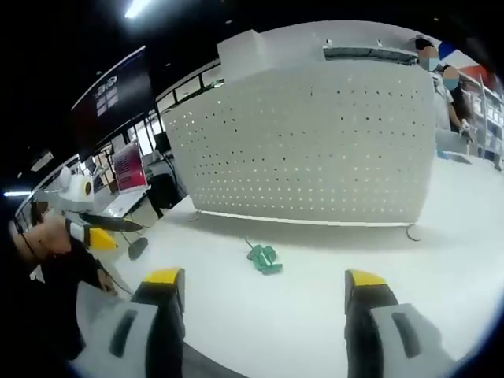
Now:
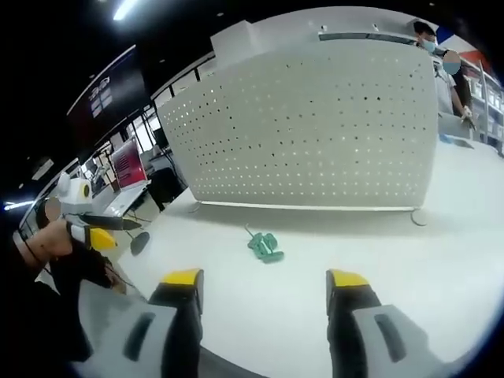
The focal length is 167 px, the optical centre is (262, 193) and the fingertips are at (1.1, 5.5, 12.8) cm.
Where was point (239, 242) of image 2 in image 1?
[239, 254]
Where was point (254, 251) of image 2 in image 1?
[254, 263]
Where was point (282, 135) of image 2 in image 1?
[285, 151]
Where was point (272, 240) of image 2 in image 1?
[272, 252]
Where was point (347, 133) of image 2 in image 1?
[348, 151]
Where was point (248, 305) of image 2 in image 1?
[246, 314]
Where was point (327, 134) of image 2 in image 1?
[328, 151]
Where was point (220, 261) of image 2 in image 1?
[218, 272]
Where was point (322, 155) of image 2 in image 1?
[322, 171]
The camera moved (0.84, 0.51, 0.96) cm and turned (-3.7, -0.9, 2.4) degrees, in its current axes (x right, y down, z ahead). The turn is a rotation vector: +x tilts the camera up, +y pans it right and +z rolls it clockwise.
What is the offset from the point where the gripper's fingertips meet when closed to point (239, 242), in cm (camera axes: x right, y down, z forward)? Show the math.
In image 1: (239, 254)
Lens distortion: small
With the camera's turn undone = (239, 254) rotated by (3.7, 0.9, -2.4) degrees = (244, 243)
Parallax in x = 244 − 239 = 5 px, too small to triangulate
Depth by eye ≈ 38.0 cm
Right of the camera ≈ -5.3 cm
Down from the camera ≈ 11.7 cm
Offset = (right, down, depth) − fingertips = (-5.3, 11.7, 38.0) − (1.1, 5.5, 12.8) = (-6.4, 6.2, 25.2) cm
If I closed now, would that point be between the fingertips? no
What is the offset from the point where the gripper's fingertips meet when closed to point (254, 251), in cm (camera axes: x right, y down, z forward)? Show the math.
In image 1: (254, 263)
Lens distortion: small
With the camera's turn undone = (254, 263) rotated by (3.7, 0.9, -2.4) degrees = (259, 251)
Parallax in x = 259 − 254 = 5 px, too small to triangulate
Depth by eye ≈ 34.5 cm
Right of the camera ≈ -1.6 cm
Down from the camera ≈ 12.5 cm
Offset = (right, down, depth) − fingertips = (-1.6, 12.5, 34.5) − (1.1, 5.5, 12.8) = (-2.7, 7.0, 21.7) cm
If I closed now, would that point be between the fingertips? no
